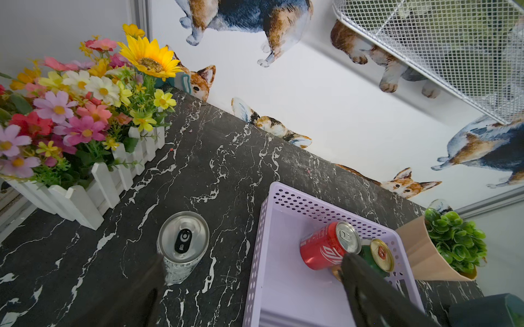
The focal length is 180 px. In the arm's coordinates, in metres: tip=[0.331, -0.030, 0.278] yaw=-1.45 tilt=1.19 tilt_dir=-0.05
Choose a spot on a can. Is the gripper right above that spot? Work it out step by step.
Can: at (182, 241)
Going straight down, the gripper lands at: (190, 301)
Offset right in the image: about -0.034 m
Offset up in the image: about 0.041 m
Image right, in the arm's axes = (cos(yaw), sin(yaw)) = (cos(-1.45), sin(-1.45)) = (0.121, -0.993)
Image up, in the arm's axes = (-sin(yaw), cos(yaw)) = (0.993, 0.121)
Move = offset right * image right + offset up * image up = -0.034 * (0.121, -0.993) + 0.041 * (0.993, 0.121) = (0.037, 0.039) m
Target = tip + move = (0.331, -0.030) + (0.037, 0.039) = (0.368, 0.009) m
Distance to move = sqrt(0.037^2 + 0.039^2) = 0.054 m
Lined up (within 0.02 m)? 0.054 >= 0.02, so no
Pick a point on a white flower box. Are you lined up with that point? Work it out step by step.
White flower box: at (79, 205)
Going straight down, the gripper lands at: (190, 301)
Offset right in the image: about -0.166 m
Offset up in the image: about 0.085 m
Image right, in the arm's axes = (cos(yaw), sin(yaw)) = (cos(-1.45), sin(-1.45)) = (0.121, -0.993)
Image up, in the arm's axes = (-sin(yaw), cos(yaw)) = (0.993, 0.121)
Move = offset right * image right + offset up * image up = -0.166 * (0.121, -0.993) + 0.085 * (0.993, 0.121) = (0.064, 0.175) m
Target = tip + move = (0.331, -0.030) + (0.064, 0.175) = (0.395, 0.145) m
Distance to move = sqrt(0.064^2 + 0.175^2) = 0.186 m
Lined up (within 0.02 m)? 0.186 >= 0.02, so no
